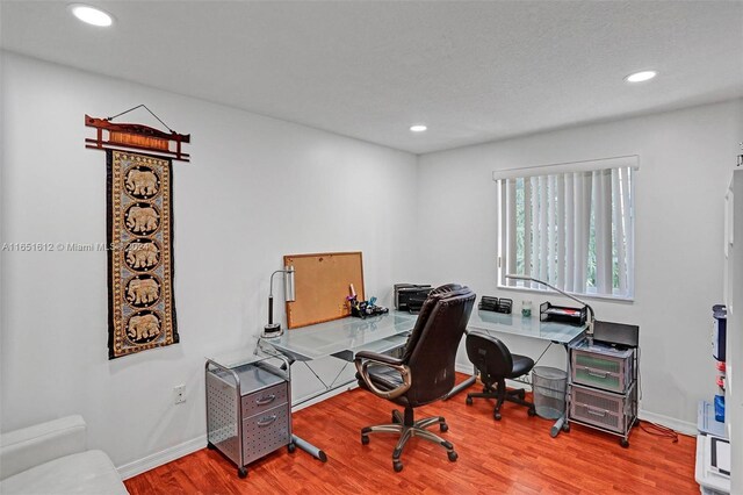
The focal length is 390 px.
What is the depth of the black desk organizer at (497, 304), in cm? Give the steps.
Edges: (479, 302), (512, 306)
Actual size ≈ 32.0 cm
Size in pixels = sqrt((512 - 479)^2 + (306 - 302)^2) = 33 px
Distance from the camera = focal length * actual size / size in pixels = 390 * 32.0 / 33 = 378.2 cm
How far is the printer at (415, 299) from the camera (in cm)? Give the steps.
Edges: (393, 289), (433, 289)
Actual size ≈ 38.9 cm
Size in pixels = 433 - 393 = 40 px
Distance from the camera = focal length * actual size / size in pixels = 390 * 38.9 / 40 = 379.3 cm
